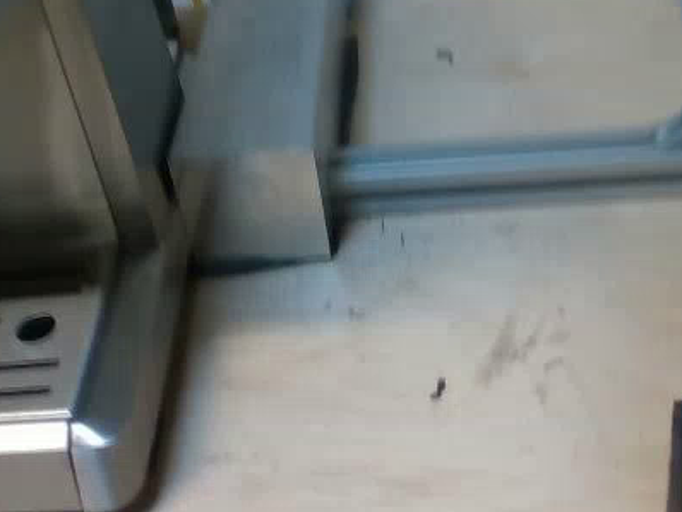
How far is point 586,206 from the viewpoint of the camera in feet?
1.943

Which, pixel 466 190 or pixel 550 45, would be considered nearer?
pixel 466 190

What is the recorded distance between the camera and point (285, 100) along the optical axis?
22.26 inches

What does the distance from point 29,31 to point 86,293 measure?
0.414 feet

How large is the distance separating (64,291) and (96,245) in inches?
1.33

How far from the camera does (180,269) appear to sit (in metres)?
0.548

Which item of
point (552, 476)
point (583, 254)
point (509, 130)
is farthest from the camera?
point (509, 130)

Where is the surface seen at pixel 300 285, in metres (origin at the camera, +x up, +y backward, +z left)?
(-0.016, -0.571, 0.022)

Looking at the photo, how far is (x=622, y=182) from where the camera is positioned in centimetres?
59.0

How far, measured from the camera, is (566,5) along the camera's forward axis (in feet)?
2.485

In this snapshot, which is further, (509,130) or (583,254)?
(509,130)

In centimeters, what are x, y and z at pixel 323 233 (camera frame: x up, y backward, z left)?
(1.2, -56.8, 1.0)

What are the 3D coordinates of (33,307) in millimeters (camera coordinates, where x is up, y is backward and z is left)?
(-25, -498, 148)

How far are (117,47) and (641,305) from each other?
0.938 ft

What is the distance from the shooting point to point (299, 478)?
475mm

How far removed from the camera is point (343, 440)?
48.8cm

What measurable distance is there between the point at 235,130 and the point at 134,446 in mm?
182

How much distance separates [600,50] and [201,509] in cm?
41.9

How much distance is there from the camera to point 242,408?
1.672 feet

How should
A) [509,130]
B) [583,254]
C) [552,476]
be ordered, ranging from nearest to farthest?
[552,476]
[583,254]
[509,130]

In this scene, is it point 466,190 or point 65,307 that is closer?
point 65,307

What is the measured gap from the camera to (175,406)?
51.5 centimetres

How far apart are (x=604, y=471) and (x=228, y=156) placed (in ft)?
0.774
